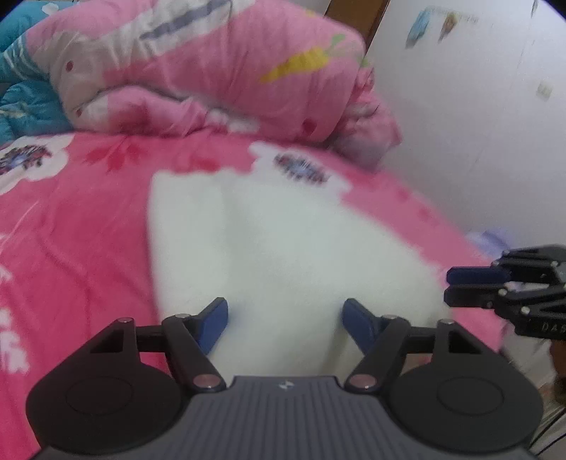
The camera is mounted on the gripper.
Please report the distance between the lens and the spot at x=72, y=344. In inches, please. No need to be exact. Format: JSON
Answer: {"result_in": 5}
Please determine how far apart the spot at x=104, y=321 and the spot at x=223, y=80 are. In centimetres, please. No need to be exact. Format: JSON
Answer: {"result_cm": 56}
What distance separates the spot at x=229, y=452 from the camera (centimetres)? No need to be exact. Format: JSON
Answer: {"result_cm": 4}
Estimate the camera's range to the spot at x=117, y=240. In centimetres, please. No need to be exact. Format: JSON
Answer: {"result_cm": 23}
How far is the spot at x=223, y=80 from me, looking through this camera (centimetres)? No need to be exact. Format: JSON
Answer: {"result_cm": 51}
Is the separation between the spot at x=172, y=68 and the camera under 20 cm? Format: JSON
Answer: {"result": false}
